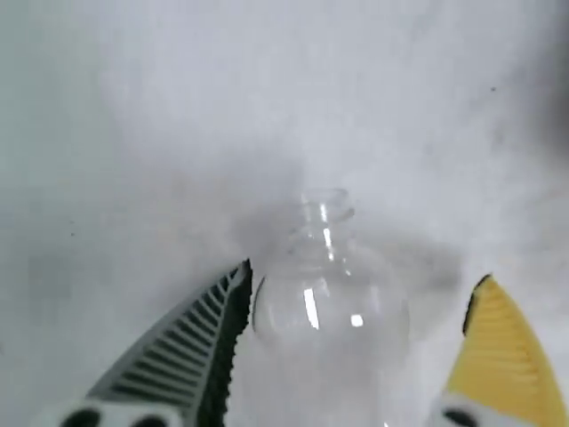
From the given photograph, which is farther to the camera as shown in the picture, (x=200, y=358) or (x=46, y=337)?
(x=46, y=337)

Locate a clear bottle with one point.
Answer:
(330, 307)

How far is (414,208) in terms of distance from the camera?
119 mm

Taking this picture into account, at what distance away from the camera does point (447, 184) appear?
0.381 feet

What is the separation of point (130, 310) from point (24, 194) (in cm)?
5.0

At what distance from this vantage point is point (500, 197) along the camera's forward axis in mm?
116

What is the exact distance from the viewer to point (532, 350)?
3.53 inches

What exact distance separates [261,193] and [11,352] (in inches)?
4.27

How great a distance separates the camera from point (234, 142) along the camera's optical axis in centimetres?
11.8

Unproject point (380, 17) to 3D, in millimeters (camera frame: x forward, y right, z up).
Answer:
(108, 25, 53)

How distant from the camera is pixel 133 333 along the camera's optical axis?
13.7 cm

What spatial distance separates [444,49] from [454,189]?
0.127ft

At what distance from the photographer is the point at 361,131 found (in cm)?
11.5

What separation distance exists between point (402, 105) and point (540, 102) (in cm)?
3.7

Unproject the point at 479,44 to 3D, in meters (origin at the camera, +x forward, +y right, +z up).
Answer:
(0.107, 0.051, 0.045)

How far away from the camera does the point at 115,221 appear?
0.418 ft
